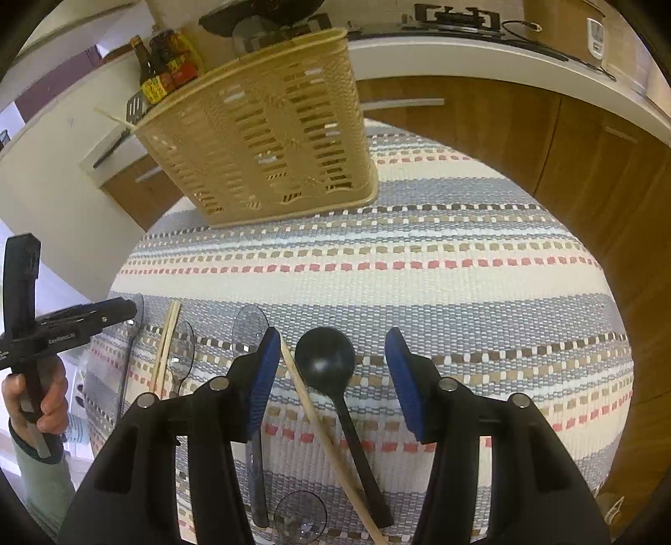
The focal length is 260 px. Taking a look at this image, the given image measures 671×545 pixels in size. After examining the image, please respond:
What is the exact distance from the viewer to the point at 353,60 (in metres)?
0.25

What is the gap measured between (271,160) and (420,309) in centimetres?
15.4

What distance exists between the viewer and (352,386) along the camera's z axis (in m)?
0.15

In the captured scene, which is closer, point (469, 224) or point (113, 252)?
point (469, 224)

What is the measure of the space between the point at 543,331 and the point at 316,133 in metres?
0.21

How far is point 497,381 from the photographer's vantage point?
12.8 cm

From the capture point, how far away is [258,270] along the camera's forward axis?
0.22 m

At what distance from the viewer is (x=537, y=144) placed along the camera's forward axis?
313 mm

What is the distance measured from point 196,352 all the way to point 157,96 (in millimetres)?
750

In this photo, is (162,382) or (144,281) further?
(144,281)

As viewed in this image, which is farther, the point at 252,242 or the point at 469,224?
the point at 252,242

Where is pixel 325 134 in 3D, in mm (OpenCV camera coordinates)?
(-6, -96, 162)

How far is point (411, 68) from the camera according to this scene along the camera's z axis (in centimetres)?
24.7

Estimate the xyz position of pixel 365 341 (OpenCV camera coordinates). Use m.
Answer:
(0.020, 0.045, 0.164)

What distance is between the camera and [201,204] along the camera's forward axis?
0.23 meters

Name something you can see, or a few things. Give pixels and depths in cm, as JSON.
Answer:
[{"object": "beige slotted basket", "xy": [269, 126], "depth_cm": 15.2}, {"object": "lone chopstick", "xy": [323, 438], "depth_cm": 13.7}, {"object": "black spoon", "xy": [325, 361], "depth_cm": 14.8}]

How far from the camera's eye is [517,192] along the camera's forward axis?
0.19 meters

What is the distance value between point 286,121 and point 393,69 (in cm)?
22.1
